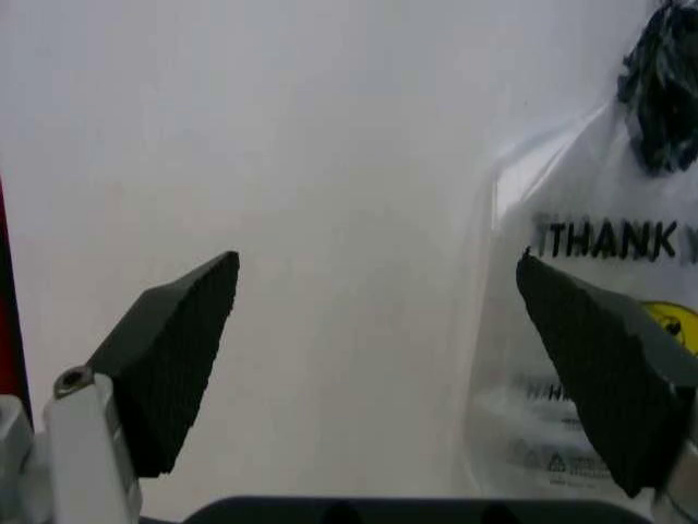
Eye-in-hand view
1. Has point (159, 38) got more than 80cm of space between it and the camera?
Nope.
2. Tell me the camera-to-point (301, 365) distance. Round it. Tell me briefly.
Around 48cm.
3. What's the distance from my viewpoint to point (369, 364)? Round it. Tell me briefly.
47cm from the camera.
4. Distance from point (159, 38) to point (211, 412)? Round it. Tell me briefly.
37cm or so.
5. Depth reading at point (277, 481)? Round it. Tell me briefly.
It's 51cm away.
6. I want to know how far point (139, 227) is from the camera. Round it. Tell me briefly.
Estimated at 46cm.
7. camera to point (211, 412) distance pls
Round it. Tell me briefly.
It's 50cm away.
